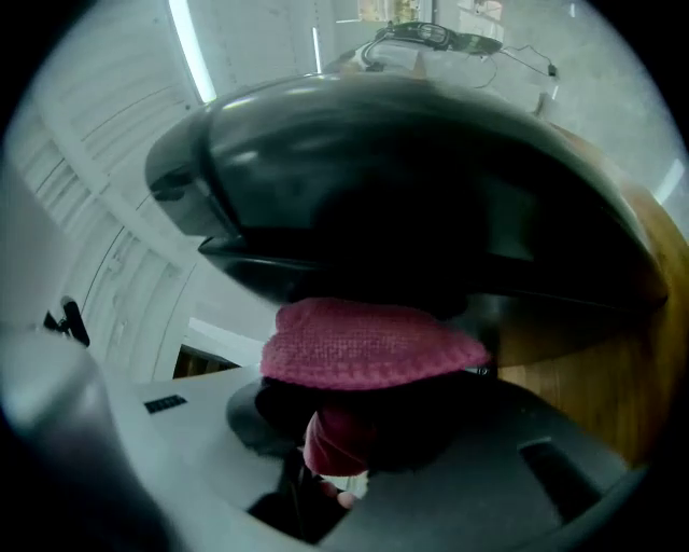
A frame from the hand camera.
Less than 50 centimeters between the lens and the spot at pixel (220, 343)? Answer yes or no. no
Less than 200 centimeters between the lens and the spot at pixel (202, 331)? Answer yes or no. yes
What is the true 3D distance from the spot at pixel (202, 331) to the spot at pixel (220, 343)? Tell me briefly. Estimated: 23.8 centimeters.
